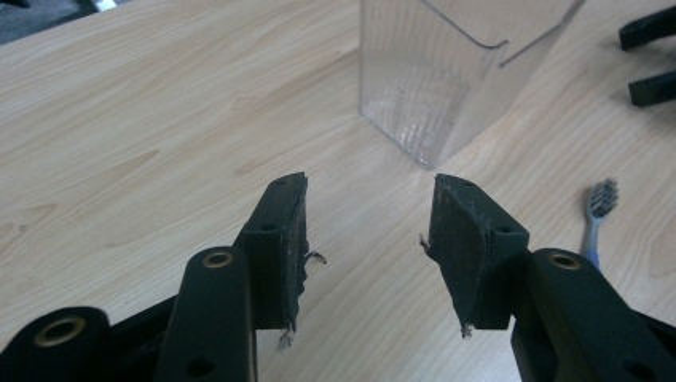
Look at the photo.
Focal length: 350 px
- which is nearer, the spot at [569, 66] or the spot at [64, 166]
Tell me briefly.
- Looks like the spot at [64, 166].
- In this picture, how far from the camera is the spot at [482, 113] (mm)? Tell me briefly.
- Depth: 223 mm.
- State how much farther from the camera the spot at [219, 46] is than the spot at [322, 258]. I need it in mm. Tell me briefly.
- That's about 100 mm.
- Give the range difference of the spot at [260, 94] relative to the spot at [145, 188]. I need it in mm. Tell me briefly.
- Close to 49 mm.
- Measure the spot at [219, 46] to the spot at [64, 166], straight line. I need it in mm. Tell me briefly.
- 158 mm or so.
